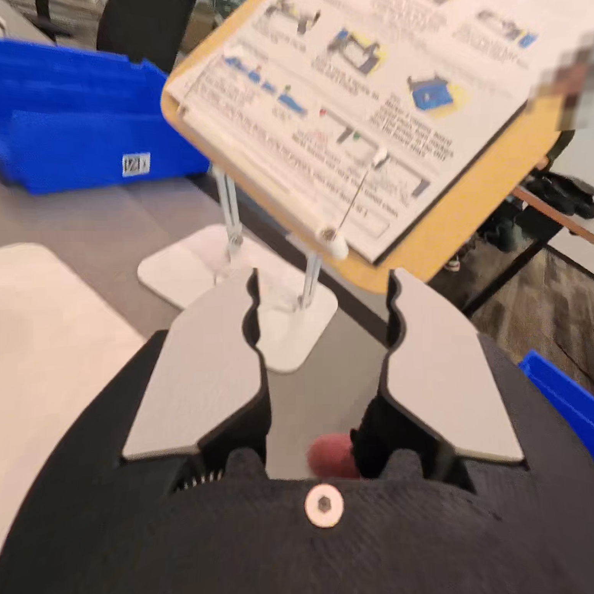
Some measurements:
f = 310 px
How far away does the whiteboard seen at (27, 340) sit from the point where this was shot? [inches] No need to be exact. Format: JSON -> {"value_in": 12}
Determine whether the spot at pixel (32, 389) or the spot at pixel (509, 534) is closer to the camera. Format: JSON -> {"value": "spot at pixel (509, 534)"}
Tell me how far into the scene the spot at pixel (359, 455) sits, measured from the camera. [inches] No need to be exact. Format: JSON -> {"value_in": 11}
